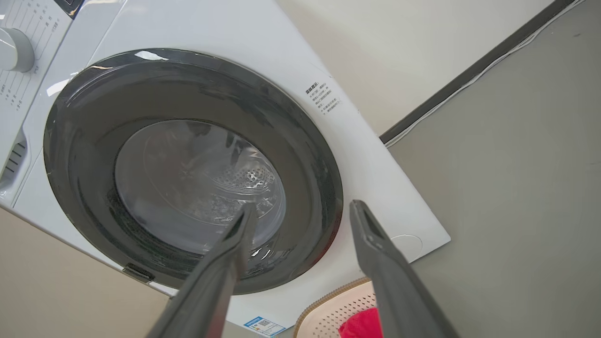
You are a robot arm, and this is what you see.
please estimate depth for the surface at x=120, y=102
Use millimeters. 297 millimeters
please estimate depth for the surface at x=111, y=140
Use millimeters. 336 millimeters
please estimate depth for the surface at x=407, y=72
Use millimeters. 697 millimeters
